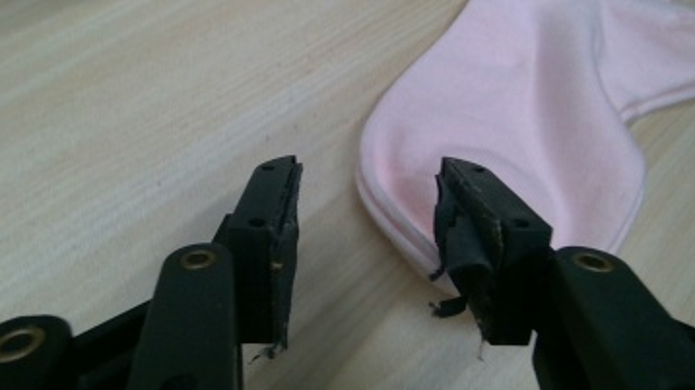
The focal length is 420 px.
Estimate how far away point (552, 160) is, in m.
0.130
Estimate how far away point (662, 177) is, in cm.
15.1
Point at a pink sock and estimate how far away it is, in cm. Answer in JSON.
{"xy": [569, 49], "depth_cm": 15.4}
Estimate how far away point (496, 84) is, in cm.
14.7
